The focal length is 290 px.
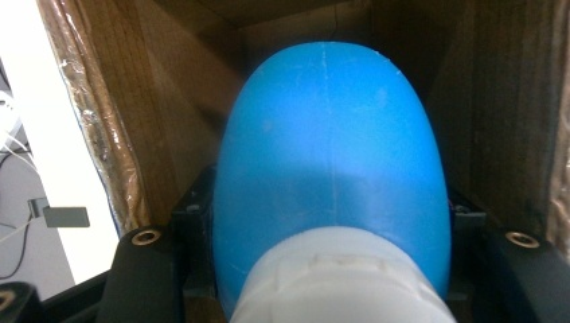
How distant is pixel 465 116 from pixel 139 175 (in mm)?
98

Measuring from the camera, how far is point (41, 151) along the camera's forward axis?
0.270m

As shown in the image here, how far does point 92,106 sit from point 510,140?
99 mm

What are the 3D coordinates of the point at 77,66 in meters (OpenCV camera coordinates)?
(-0.043, -0.020, 0.060)

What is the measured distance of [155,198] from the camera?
0.067m

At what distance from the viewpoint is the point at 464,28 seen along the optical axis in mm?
89

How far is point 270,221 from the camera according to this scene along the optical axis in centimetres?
6.9

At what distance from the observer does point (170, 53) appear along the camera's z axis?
0.098m

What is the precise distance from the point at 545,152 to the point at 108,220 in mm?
322

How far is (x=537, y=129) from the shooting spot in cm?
6.3

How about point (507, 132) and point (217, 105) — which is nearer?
point (507, 132)

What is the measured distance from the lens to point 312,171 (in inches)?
2.65

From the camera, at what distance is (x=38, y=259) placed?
110.9 cm

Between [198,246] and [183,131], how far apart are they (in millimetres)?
44

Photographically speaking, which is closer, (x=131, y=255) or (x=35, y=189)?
(x=131, y=255)

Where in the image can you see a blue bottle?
(330, 167)

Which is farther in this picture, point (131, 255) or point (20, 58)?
point (20, 58)

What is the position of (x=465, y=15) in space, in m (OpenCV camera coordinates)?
(0.055, -0.044, 0.088)
